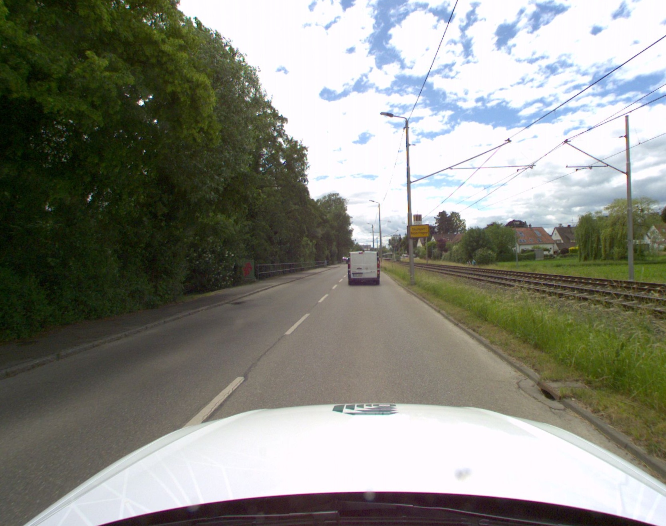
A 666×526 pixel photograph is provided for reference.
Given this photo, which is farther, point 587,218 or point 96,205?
point 587,218

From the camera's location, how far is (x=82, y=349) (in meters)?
7.71

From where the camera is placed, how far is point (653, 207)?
67941 millimetres

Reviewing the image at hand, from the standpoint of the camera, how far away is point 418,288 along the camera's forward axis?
677 inches

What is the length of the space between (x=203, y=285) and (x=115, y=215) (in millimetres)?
14120

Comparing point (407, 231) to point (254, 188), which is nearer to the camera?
point (254, 188)

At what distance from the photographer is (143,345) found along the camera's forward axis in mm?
7915

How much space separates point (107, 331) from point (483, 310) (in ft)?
28.6

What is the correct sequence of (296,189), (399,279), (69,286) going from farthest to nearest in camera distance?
1. (296,189)
2. (399,279)
3. (69,286)

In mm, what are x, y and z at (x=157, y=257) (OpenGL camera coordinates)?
(-6569, 211, -15211)

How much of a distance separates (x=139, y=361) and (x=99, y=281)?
6.28m

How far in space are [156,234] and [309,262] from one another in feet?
140

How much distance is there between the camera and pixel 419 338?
7106mm

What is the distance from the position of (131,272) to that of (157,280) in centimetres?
135

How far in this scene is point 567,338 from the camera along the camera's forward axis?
5095mm

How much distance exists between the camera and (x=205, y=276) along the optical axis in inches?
1010

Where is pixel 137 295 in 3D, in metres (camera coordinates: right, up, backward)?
(-6.59, -1.11, -13.74)

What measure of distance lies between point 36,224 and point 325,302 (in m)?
8.29

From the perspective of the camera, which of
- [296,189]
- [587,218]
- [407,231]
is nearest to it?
[407,231]

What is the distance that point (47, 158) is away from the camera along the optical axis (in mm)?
7771

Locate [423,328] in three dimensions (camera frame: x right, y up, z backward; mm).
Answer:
(1958, -1370, -8100)

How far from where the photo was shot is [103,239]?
1292cm

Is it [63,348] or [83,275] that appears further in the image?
[83,275]
